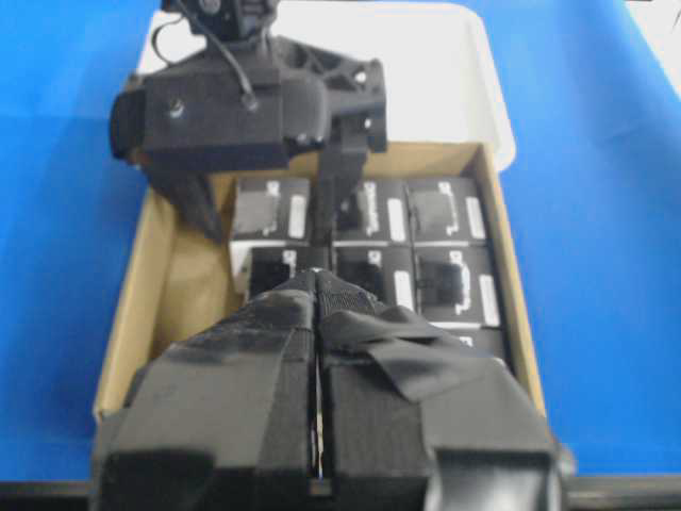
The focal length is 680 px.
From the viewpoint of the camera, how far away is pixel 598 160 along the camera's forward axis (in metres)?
0.477

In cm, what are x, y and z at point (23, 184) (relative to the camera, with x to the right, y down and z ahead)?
(-20.0, -4.4, 44.5)

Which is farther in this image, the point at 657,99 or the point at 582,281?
the point at 657,99

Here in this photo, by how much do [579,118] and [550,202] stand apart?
96 mm

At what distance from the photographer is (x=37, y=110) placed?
493 mm

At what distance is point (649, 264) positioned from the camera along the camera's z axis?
0.417 metres

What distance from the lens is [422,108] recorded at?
0.508 m

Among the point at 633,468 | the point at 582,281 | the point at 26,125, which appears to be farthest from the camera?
the point at 26,125

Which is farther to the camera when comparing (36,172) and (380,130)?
(36,172)

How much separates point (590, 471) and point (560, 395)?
41 mm

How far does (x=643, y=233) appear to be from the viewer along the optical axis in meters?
0.433

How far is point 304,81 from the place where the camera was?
11.96 inches

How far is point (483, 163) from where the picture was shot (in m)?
0.401

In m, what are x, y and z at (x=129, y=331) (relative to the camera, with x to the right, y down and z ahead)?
(-0.095, 0.038, 0.323)

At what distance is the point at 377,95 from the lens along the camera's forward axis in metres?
0.341

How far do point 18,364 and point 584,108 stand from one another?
0.426 metres

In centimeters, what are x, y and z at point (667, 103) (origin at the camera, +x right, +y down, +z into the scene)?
(25.9, -11.2, 51.3)

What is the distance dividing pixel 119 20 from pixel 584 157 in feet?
1.279

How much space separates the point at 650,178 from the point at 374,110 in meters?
0.233

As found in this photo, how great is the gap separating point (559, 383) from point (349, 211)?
149 millimetres

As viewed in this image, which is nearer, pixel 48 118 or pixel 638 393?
pixel 638 393

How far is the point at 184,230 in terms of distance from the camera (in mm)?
425

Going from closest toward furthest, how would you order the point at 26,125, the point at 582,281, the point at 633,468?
1. the point at 633,468
2. the point at 582,281
3. the point at 26,125
